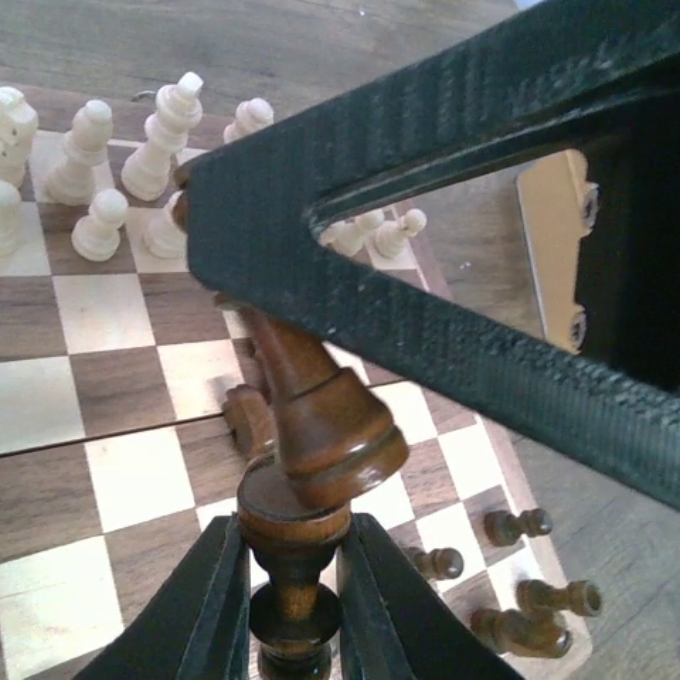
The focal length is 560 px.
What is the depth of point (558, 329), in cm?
37.7
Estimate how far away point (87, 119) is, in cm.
17.4
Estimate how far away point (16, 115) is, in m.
0.165
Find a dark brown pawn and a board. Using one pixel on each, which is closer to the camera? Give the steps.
Dark brown pawn: pixel (503, 527), depth ≈ 24.3 cm
Board: pixel (37, 456), depth ≈ 16.4 cm
Comparison: 16.4 < 24.3
Answer: board
